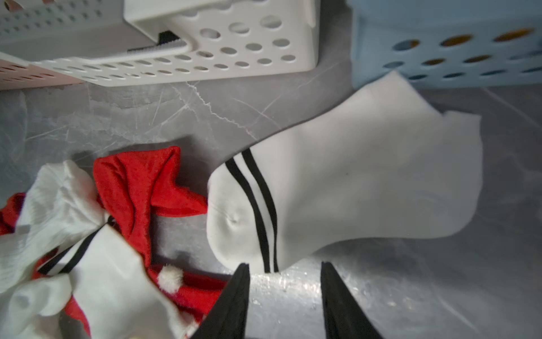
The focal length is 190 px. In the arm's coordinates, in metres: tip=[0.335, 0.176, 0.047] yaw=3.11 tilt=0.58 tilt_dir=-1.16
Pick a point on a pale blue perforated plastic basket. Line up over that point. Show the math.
Pale blue perforated plastic basket: pixel (460, 43)
Where the gripper would land: (294, 247)
Offset right in the image ≈ 0.068 m
Offset up in the image ≈ 0.087 m
Image right, in the arm's axes = (cos(yaw), sin(yaw)) = (cos(3.11), sin(3.11)) = (-1.000, 0.032)
Image up, in the arm's axes = (-sin(yaw), cos(yaw)) = (-0.032, -1.000)
Move = offset right × image right + offset up × image up = 0.068 × (-1.000, 0.032) + 0.087 × (-0.032, -1.000) = (-0.071, -0.085) m
Goal = tip + move = (0.335, 0.176) + (-0.071, -0.085) = (0.264, 0.091) m
Distance to move = √((-0.071)² + (-0.085)²) = 0.111 m
Lined up already (within 0.02 m)? 0.111 ≥ 0.02, so no
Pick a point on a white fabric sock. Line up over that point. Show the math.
White fabric sock: pixel (375, 170)
Where the gripper would land: (294, 247)
Offset right in the image ≈ 0.050 m
Offset up in the image ≈ 0.049 m
Image right, in the arm's axes = (cos(yaw), sin(yaw)) = (cos(3.11), sin(3.11)) = (-1.000, 0.032)
Image up, in the arm's axes = (-sin(yaw), cos(yaw)) = (-0.032, -1.000)
Move = offset right × image right + offset up × image up = 0.050 × (-1.000, 0.032) + 0.049 × (-0.032, -1.000) = (-0.052, -0.047) m
Goal = tip + move = (0.335, 0.176) + (-0.052, -0.047) = (0.283, 0.129) m
Distance to move = √((-0.052)² + (-0.047)²) = 0.070 m
Lined up already (within 0.02 m)? 0.070 ≥ 0.02, so no
